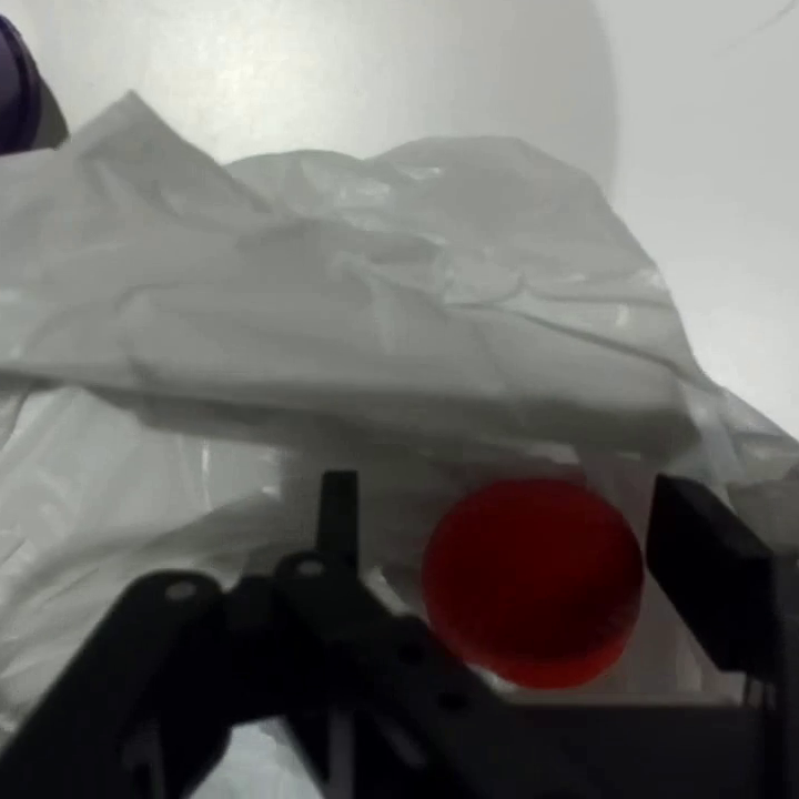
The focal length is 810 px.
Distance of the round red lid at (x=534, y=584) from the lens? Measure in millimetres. That's 158mm.
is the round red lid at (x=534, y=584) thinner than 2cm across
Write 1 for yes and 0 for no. 0
